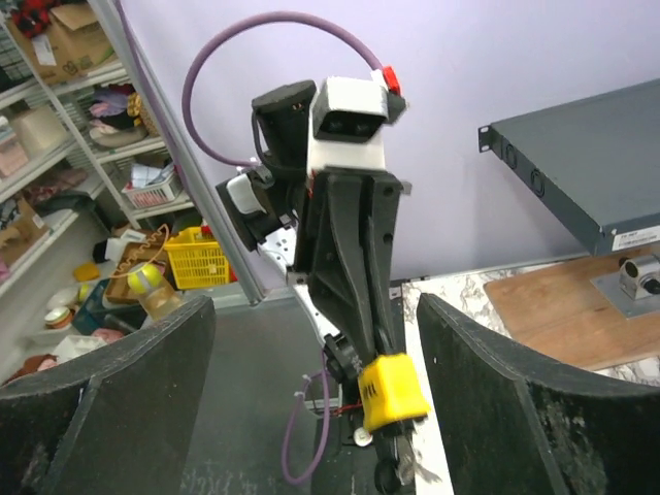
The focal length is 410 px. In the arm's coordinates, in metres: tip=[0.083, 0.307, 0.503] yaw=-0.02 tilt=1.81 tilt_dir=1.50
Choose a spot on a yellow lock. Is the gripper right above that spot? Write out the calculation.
Yellow lock: at (390, 391)
Where the gripper would land: (382, 482)
Offset right in the picture ~ 0.016 m
Offset up in the picture ~ 0.023 m
Picture right, in the arm's axes = (cos(yaw), sin(yaw)) = (cos(-0.02), sin(-0.02)) = (1.000, -0.020)
Picture up, in the arm's axes = (-sin(yaw), cos(yaw)) = (0.020, 1.000)
Move = offset right * picture right + offset up * picture up = 0.016 * (1.000, -0.020) + 0.023 * (0.020, 1.000) = (0.016, 0.023) m
New position = tip + move = (0.083, 0.307) + (0.016, 0.023) = (0.099, 0.330) m
Length of the move = sqrt(0.016**2 + 0.023**2) = 0.028 m
Lined up (within 0.02 m)? 0.028 >= 0.02, so no
